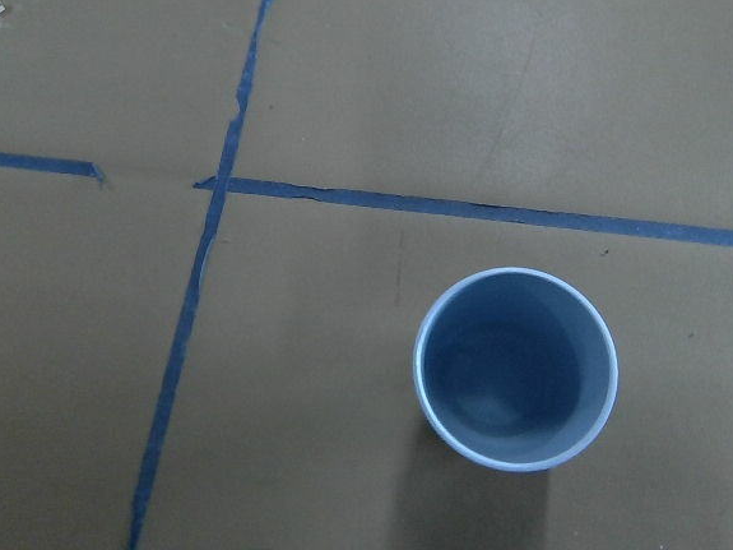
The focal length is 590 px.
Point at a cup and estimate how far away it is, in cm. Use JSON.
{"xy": [515, 370], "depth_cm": 31.8}
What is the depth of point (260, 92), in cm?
39.4
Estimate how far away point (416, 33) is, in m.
0.398
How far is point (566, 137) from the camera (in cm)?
36.8
